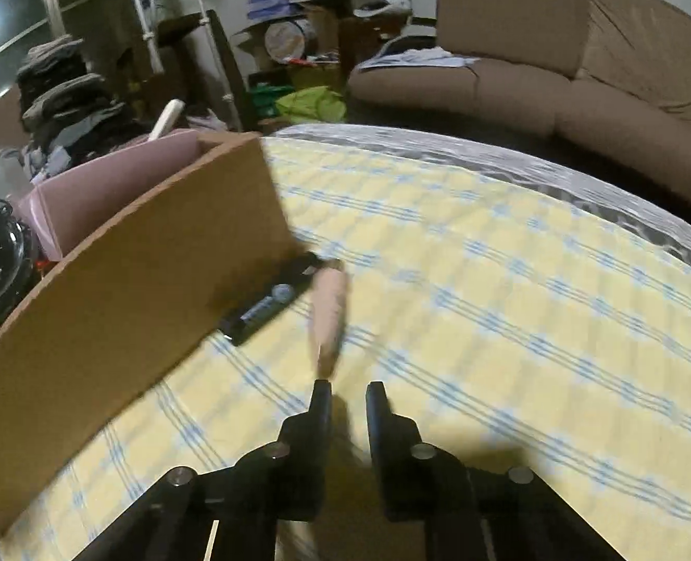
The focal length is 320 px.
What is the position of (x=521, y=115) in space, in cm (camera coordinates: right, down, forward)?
(40.8, -39.7, 60.2)

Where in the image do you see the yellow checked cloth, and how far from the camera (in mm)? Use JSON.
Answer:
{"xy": [511, 297], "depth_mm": 143}

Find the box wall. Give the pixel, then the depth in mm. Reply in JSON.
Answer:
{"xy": [136, 313], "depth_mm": 133}

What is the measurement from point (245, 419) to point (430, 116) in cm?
85.6

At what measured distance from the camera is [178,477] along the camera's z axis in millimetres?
60

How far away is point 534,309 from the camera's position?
0.135m

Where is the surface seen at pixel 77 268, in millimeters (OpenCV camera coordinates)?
(-117, -8, 105)

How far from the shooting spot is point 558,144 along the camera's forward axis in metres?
0.589

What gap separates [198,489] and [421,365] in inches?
3.79

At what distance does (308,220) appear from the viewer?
0.219m

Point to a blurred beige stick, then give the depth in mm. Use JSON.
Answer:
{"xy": [329, 313], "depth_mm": 147}

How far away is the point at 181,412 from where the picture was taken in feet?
0.429

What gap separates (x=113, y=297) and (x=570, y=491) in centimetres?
20.7

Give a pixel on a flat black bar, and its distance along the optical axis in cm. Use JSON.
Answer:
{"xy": [272, 302], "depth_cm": 16.5}

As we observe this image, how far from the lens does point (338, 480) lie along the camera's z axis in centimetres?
10.1

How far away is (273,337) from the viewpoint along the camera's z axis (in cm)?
15.4

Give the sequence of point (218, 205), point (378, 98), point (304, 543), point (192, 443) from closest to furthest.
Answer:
point (304, 543), point (192, 443), point (218, 205), point (378, 98)

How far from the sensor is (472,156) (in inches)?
10.24

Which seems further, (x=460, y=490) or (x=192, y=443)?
(x=192, y=443)

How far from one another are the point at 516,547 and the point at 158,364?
6.82 inches

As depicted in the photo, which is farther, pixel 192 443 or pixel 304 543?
pixel 192 443
